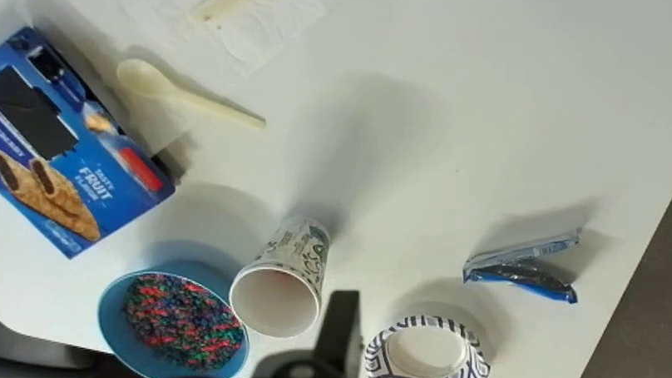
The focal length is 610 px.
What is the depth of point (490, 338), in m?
0.751
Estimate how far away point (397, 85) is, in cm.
59.0
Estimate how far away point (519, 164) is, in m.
0.623
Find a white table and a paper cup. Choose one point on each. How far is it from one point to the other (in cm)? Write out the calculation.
White table: at (535, 116), depth ≈ 59.3 cm
Paper cup: at (298, 249), depth ≈ 61.1 cm
Gap across the image ≈ 26.7 cm
Depth gap = 61.1 - 59.3 = 1.8 cm
Total distance = sqrt(gap across the image^2 + depth gap^2) = sqrt(26.7^2 + 1.8^2) = 26.8 cm
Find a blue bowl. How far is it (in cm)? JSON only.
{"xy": [113, 315], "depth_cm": 71.4}
